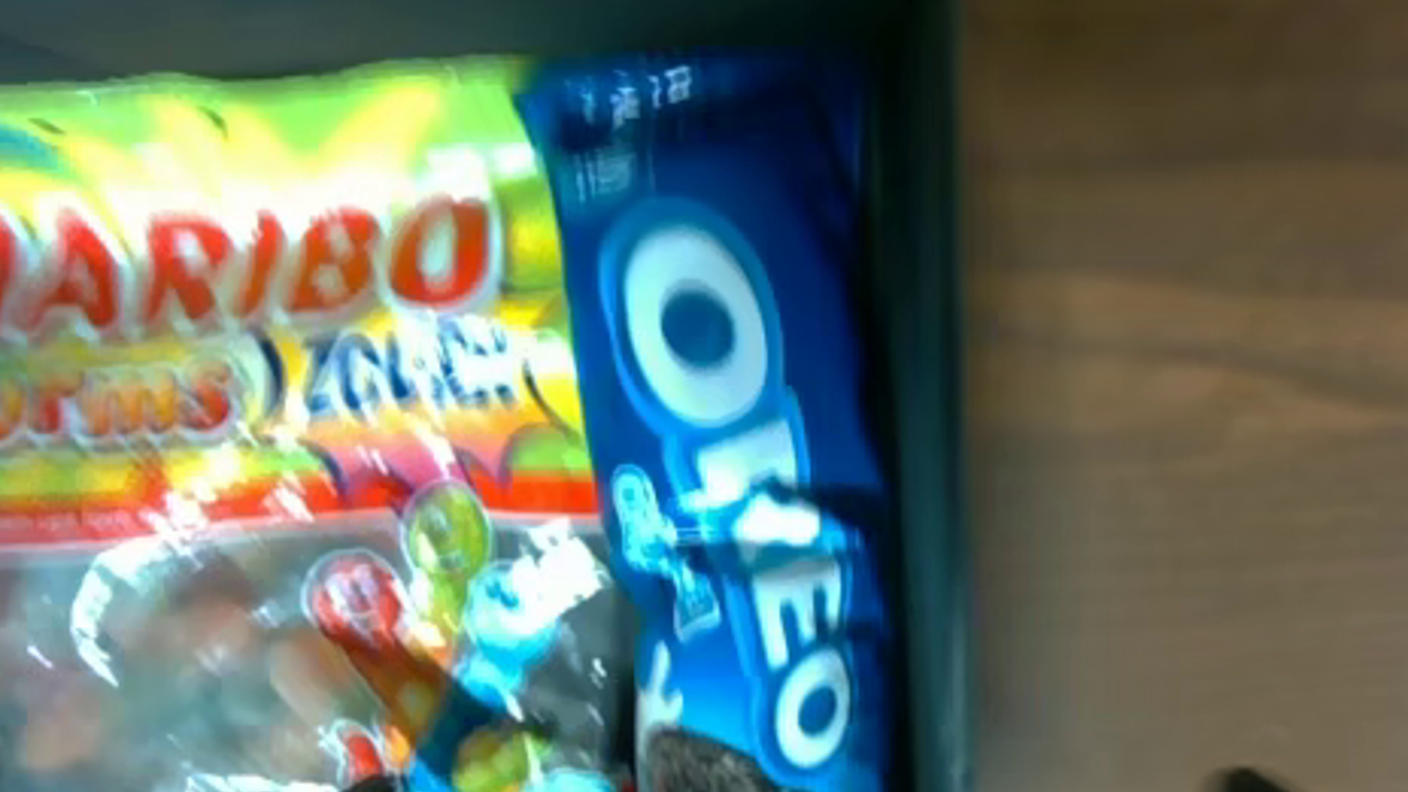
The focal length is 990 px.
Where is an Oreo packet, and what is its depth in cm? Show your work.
Position in the image: (729, 647)
Opposite edges: (612, 562), (884, 537)
Size in pixels = √((884 - 612)² + (562 - 537)²) = 273 px
Real size ≈ 4.4 cm
Depth = focal length × real size / size in pixels = 990 × 4.4 / 273 = 16.0 cm
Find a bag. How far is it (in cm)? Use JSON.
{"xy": [195, 496], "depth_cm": 17.2}
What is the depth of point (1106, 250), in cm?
18.3
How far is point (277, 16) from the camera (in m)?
0.124
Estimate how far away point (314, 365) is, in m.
0.169
